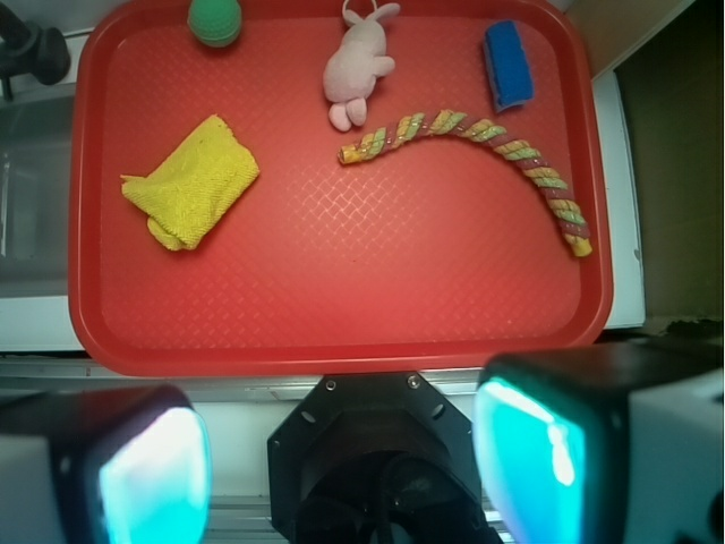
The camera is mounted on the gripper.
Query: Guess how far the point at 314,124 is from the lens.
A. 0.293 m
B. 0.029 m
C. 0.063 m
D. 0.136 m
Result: A. 0.293 m
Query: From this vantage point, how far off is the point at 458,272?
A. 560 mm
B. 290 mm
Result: B. 290 mm
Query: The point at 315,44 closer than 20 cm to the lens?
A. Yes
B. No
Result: B. No
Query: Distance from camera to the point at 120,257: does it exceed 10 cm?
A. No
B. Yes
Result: B. Yes
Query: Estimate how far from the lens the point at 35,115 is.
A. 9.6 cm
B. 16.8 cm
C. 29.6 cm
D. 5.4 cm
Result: C. 29.6 cm
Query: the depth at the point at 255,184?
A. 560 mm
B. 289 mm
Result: B. 289 mm
